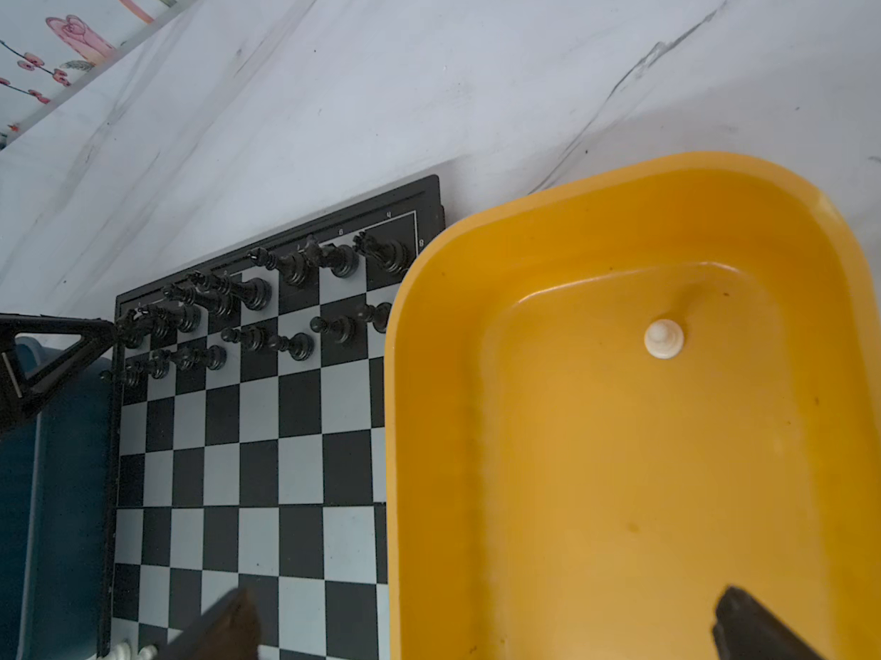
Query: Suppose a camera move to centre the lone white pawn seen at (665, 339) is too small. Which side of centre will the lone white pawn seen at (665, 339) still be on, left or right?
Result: right
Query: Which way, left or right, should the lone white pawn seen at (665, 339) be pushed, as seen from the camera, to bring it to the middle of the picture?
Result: left
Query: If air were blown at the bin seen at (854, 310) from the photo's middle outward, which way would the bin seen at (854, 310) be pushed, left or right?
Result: right
